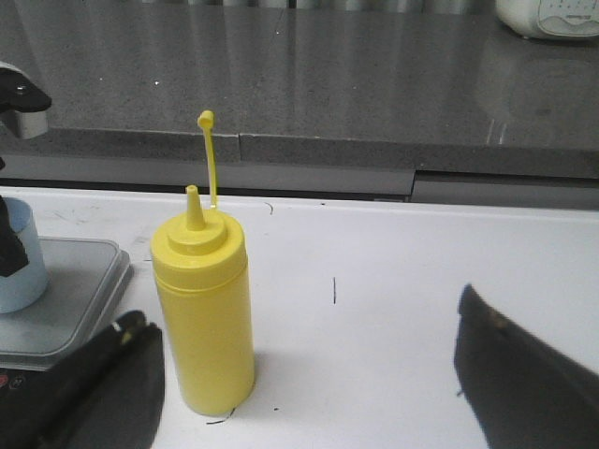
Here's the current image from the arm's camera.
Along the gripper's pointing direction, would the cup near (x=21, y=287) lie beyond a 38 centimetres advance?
No.
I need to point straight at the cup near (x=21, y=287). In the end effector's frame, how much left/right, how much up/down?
23.9 centimetres left and 12.7 centimetres down.
